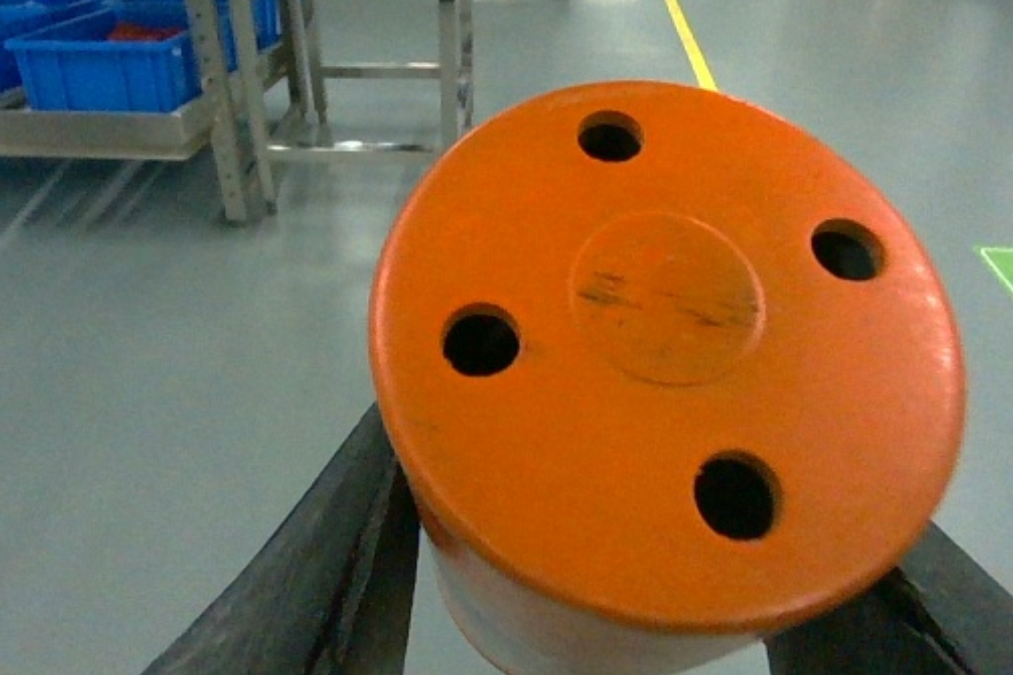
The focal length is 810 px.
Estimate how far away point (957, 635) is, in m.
0.07
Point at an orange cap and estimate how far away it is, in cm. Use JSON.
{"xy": [665, 321], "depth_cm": 6.3}
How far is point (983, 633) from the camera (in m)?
0.07
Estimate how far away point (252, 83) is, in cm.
185.0
